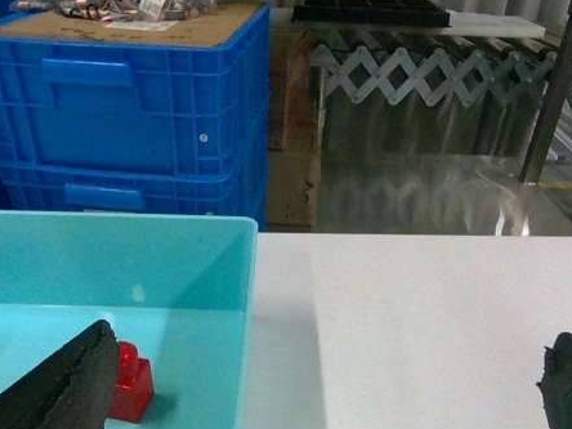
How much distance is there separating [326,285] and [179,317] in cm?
15.6

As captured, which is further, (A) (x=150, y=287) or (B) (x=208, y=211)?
(B) (x=208, y=211)

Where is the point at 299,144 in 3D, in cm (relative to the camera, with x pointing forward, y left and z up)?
(108.1, -2.6, 14.3)

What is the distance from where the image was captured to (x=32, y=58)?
0.594 metres

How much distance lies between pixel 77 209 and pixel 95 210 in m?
0.028

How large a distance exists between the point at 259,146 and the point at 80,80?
1.116 ft

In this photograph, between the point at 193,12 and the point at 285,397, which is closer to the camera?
the point at 285,397

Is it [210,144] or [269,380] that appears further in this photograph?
[210,144]

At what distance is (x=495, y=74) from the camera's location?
1470 millimetres

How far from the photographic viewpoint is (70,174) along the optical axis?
2.143 ft

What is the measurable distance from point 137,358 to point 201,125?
327 mm

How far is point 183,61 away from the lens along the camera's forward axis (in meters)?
0.580

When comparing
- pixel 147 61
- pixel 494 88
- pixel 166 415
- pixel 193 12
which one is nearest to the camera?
pixel 166 415

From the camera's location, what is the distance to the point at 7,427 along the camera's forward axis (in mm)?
70

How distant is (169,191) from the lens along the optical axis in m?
0.653

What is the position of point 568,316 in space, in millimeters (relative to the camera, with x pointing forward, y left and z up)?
(522, -284, -103)

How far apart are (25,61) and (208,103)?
215 mm

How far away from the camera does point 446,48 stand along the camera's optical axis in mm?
1470

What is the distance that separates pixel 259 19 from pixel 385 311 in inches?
19.27

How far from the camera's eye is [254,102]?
78.7 cm

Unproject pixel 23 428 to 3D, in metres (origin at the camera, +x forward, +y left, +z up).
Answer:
(0.070, 0.036, -0.030)

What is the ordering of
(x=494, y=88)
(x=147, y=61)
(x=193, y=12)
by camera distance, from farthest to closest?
(x=494, y=88) > (x=193, y=12) > (x=147, y=61)

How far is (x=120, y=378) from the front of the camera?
0.356 m
